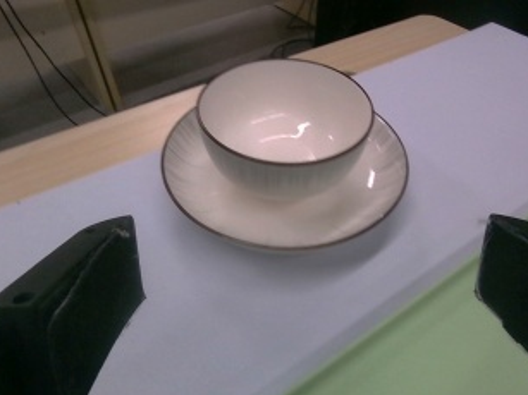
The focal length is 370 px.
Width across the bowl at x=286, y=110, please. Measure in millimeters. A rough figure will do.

111 mm.

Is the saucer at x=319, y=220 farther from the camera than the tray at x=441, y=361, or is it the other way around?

The saucer.

